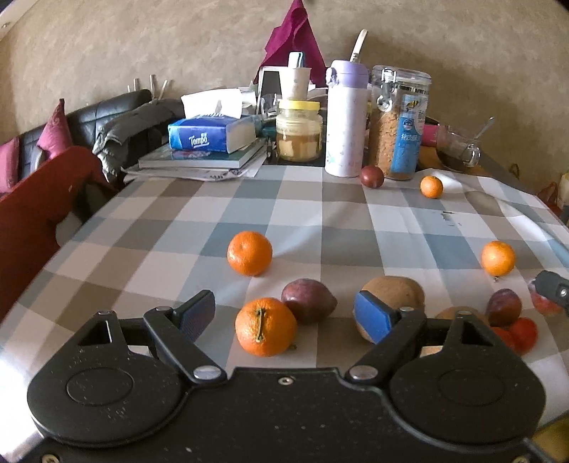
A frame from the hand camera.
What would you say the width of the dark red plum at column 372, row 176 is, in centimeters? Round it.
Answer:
around 4 cm
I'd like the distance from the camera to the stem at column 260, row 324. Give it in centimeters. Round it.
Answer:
around 16 cm
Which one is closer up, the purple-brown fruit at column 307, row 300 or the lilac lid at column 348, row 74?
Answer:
the purple-brown fruit
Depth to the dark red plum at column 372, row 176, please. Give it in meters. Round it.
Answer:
around 0.38 m
